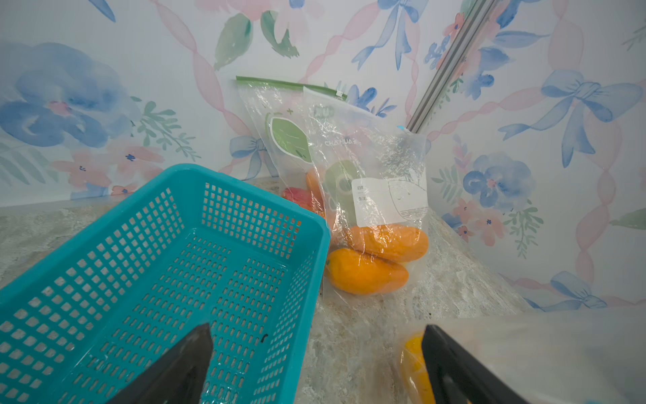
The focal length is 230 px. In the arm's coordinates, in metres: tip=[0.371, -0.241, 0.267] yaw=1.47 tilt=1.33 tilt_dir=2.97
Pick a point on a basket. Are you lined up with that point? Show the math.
Basket: at (188, 173)
Spot straight below the gripper: below the image
Offset right in the image ≈ -0.166 m
Offset up in the image ≈ 0.255 m
Image right, in the arm's axes = (cos(yaw), sin(yaw)) = (cos(1.47), sin(1.47)) = (0.101, 0.995)
Image up, in the arm's axes = (-sin(yaw), cos(yaw)) = (-0.995, 0.101)
Move = offset right · image right + offset up · image up = -0.166 · (0.101, 0.995) + 0.255 · (-0.995, 0.101) = (-0.270, -0.139) m
New position = tip + move = (0.371, -0.241) + (-0.270, -0.139) = (0.101, -0.380) m
Distance to move = √((-0.270)² + (-0.139)²) = 0.304 m
Lined up (within 0.02 m)? 0.304 ≥ 0.02, so no
